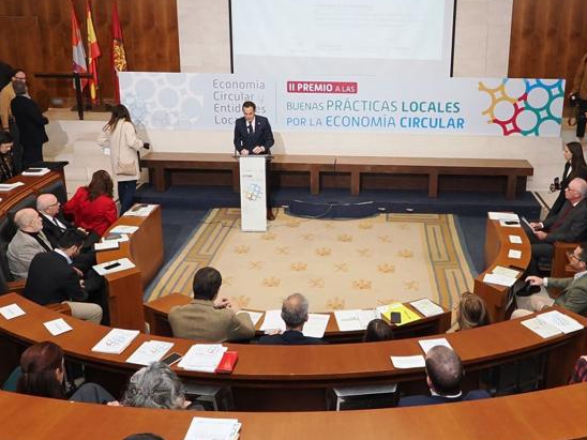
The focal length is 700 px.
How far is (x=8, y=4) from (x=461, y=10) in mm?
7529

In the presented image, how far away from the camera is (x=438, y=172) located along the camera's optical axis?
9473 mm

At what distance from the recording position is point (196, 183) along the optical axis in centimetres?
1016

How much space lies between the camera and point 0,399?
10.7 ft

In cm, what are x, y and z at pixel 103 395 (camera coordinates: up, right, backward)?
(-89, -95, -359)

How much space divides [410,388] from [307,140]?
243 inches

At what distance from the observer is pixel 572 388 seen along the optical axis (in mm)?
3216

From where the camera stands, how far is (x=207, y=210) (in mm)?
9334

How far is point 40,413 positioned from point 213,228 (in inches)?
219

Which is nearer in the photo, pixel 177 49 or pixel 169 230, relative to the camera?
pixel 169 230

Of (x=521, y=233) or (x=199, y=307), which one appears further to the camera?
(x=521, y=233)

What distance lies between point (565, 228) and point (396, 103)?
147 inches

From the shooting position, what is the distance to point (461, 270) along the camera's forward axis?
731 cm

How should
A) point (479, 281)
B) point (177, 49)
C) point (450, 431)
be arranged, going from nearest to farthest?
point (450, 431)
point (479, 281)
point (177, 49)

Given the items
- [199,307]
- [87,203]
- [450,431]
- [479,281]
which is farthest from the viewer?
[87,203]

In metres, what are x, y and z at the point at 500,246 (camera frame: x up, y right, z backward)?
(-0.25, 1.92, -6.38)

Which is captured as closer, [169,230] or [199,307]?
[199,307]

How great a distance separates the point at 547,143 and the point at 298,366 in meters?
6.91

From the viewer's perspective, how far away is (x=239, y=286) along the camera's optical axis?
6.95m

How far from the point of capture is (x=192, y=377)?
12.7 feet

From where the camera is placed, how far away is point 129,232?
665 centimetres

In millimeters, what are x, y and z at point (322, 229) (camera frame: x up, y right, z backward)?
(-122, 373, -8539)

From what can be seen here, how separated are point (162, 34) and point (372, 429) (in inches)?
400
